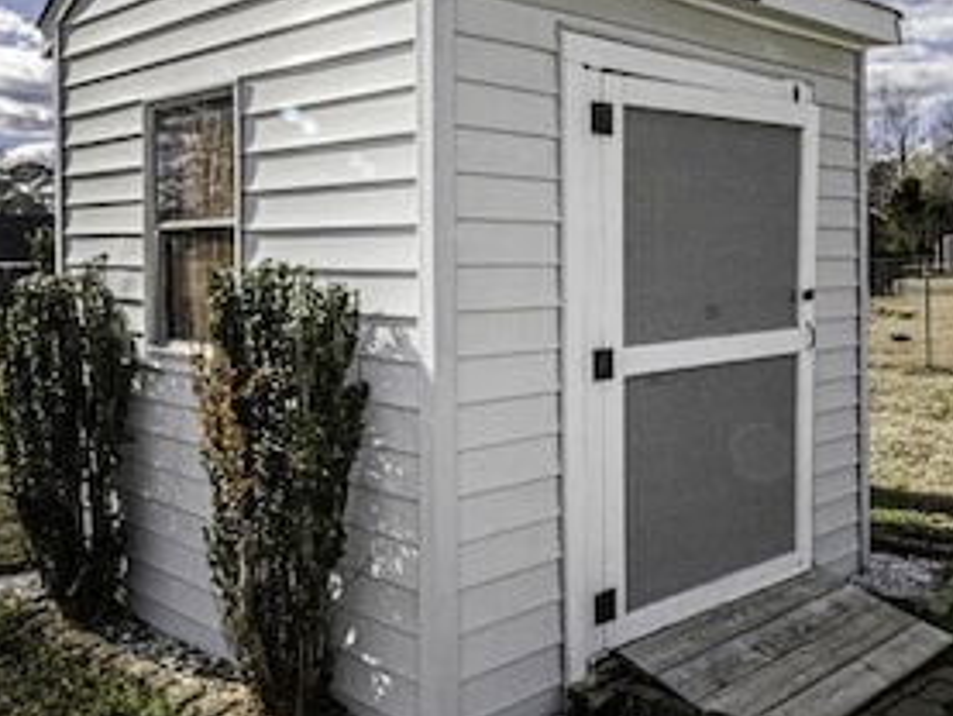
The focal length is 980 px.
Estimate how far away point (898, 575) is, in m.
4.56
